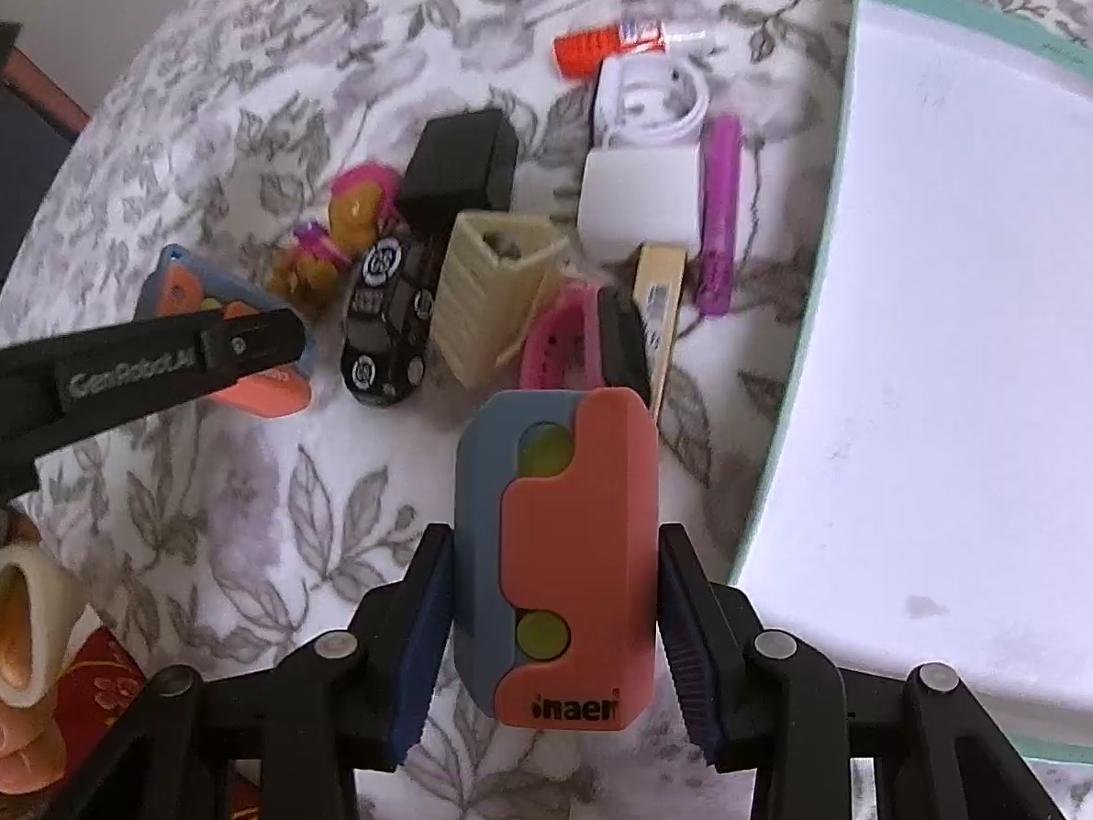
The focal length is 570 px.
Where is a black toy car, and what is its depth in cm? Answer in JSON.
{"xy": [392, 300], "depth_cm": 20.3}
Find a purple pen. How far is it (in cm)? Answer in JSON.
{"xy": [723, 142], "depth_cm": 19.0}
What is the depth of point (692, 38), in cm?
21.7
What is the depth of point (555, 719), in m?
0.096
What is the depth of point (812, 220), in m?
0.187
